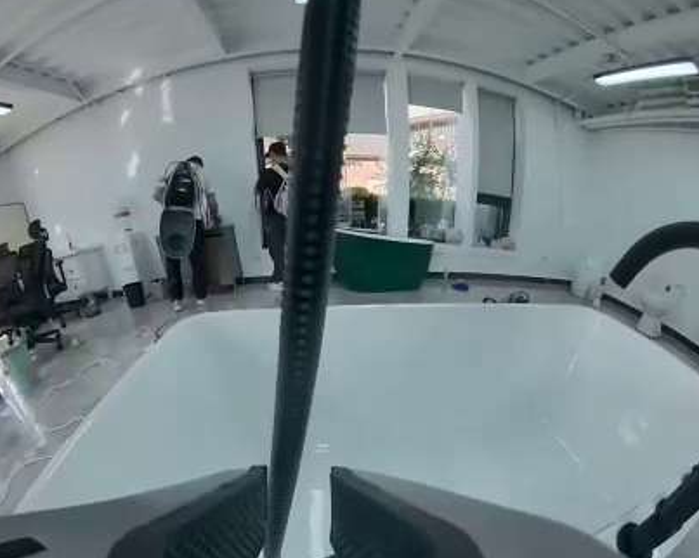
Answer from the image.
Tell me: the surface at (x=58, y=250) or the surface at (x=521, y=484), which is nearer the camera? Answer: surface at (x=521, y=484)
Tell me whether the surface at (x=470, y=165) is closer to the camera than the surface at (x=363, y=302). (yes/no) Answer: no
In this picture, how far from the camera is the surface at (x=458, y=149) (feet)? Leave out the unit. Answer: 11.2
